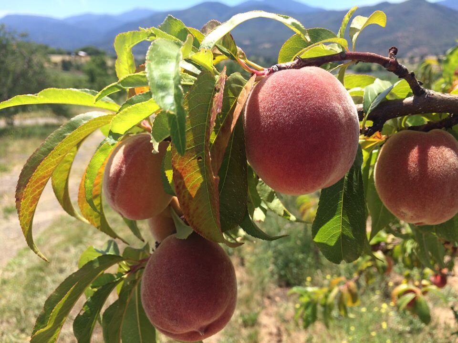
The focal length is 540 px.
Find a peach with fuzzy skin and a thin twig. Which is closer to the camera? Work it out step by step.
Peach with fuzzy skin: pixel (300, 130), depth: about 29.6 cm
Thin twig: pixel (359, 58), depth: about 35.7 cm
Comparison: 29.6 < 35.7
Closer: peach with fuzzy skin
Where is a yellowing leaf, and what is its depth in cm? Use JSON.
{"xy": [199, 163], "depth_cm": 28.8}
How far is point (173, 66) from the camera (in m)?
0.251
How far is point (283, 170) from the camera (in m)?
0.299
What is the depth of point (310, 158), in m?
0.297
